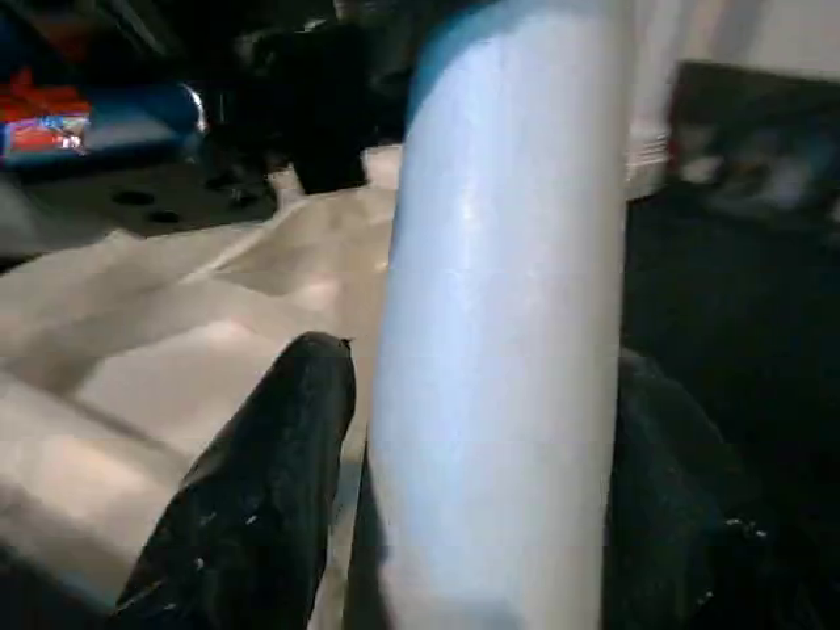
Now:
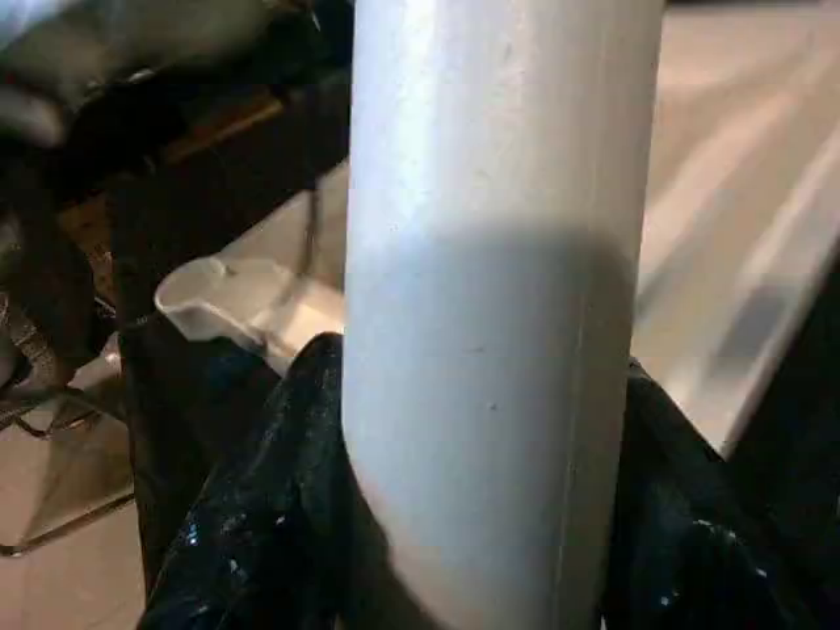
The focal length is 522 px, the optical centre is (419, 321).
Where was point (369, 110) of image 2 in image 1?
moved
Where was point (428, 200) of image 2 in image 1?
moved
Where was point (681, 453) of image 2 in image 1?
on the gripper
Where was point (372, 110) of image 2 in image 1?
moved
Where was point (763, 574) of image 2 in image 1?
on the gripper
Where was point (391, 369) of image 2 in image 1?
moved
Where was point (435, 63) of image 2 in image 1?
moved
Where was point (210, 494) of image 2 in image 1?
on the gripper
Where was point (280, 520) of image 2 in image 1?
on the gripper
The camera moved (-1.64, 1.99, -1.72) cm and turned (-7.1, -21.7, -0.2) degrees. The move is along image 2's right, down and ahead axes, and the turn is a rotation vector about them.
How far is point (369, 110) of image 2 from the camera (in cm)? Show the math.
Same point in image 1: it moved, so can't triangulate
Depth ≈ 6.8 cm
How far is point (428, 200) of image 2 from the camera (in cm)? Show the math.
Same point in image 1: it moved, so can't triangulate
Depth ≈ 6.3 cm
